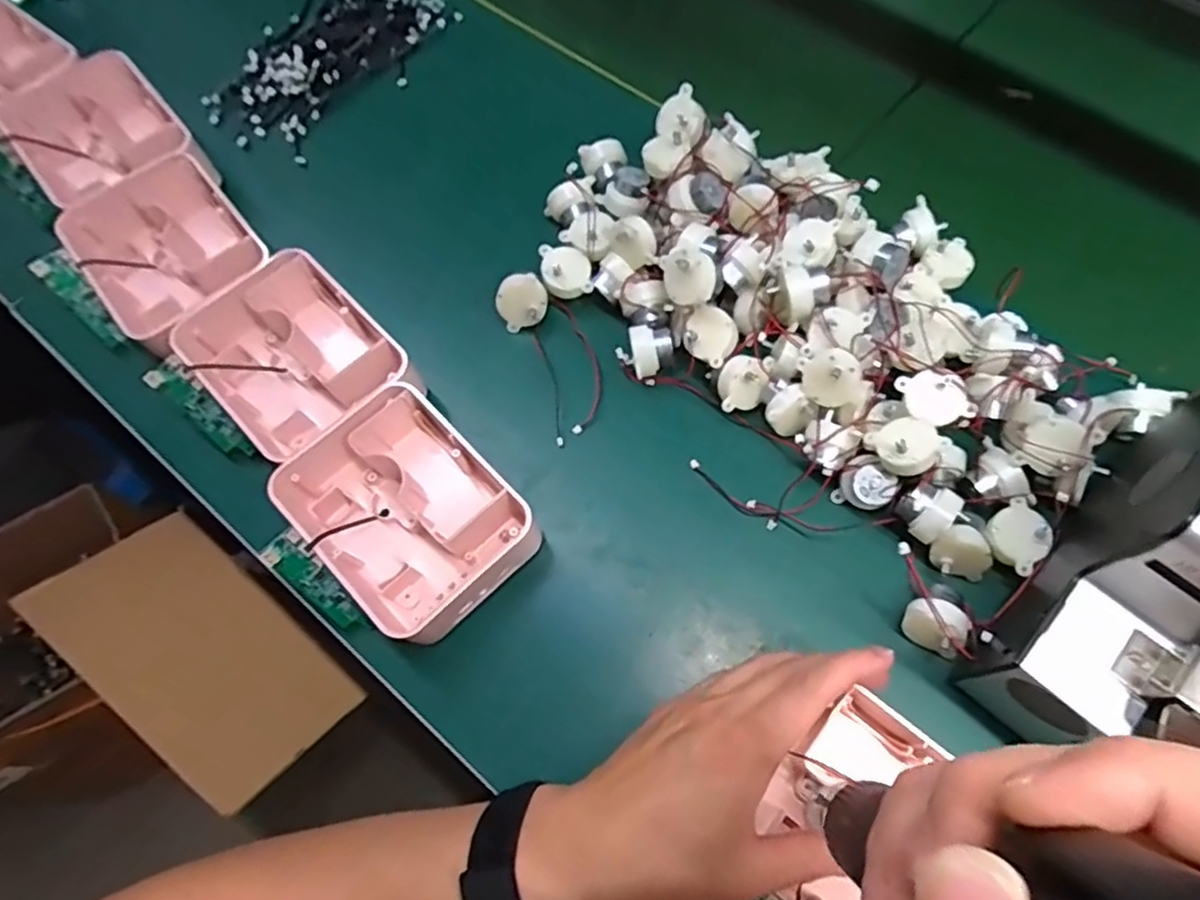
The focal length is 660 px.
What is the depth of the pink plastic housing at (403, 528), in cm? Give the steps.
Opposite edges: (329, 431), (483, 600)
Physical size ≈ 13.3 cm
Size in pixels = sqrt((483 - 329)^2 + (600 - 431)^2) = 229 px
Distance from the camera = focal length * physical size / size in pixels = 660 * 13.3 / 229 = 38.3 cm
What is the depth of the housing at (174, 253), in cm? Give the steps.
Opposite edges: (61, 212), (168, 349)
Physical size ≈ 12.0 cm
Size in pixels = sqrt((168 - 61)^2 + (349 - 212)^2) = 174 px
Distance from the camera = focal length * physical size / size in pixels = 660 * 12.0 / 174 = 45.5 cm
